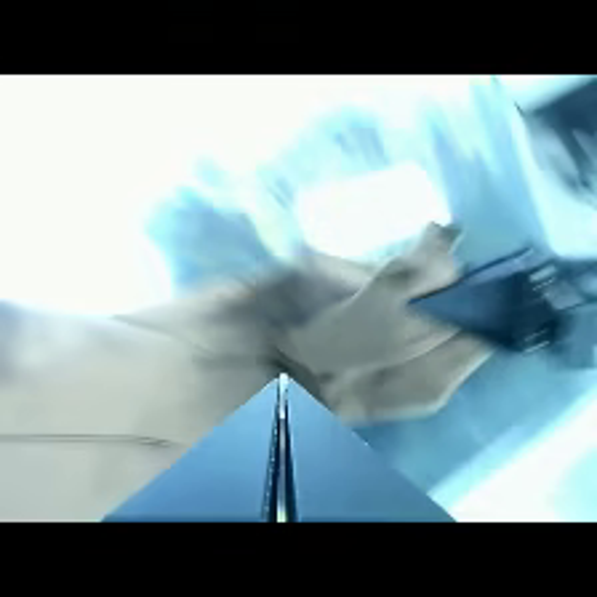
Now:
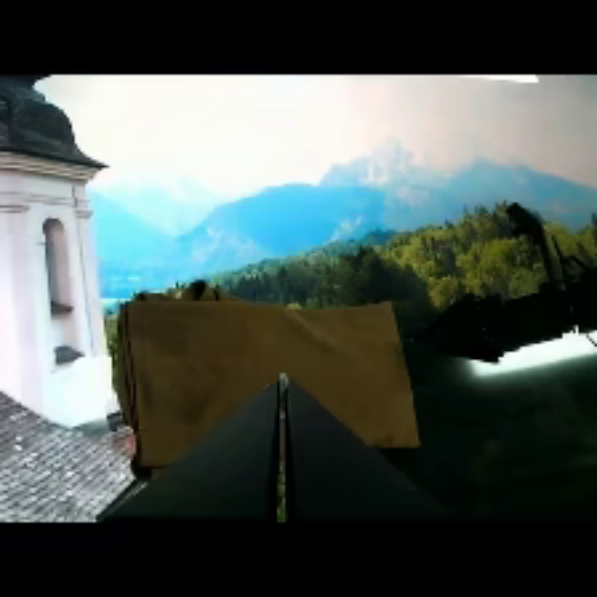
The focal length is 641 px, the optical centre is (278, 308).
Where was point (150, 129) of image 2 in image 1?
out of view
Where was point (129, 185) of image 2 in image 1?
out of view
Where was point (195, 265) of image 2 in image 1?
out of view
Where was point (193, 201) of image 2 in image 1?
out of view
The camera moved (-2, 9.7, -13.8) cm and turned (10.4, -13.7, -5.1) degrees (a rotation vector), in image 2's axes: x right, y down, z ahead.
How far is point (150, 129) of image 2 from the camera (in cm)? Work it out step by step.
In image 1: out of view, so can't triangulate
Depth ≈ 74.5 cm
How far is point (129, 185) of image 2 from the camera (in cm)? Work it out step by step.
In image 1: out of view, so can't triangulate
Depth ≈ 71.3 cm
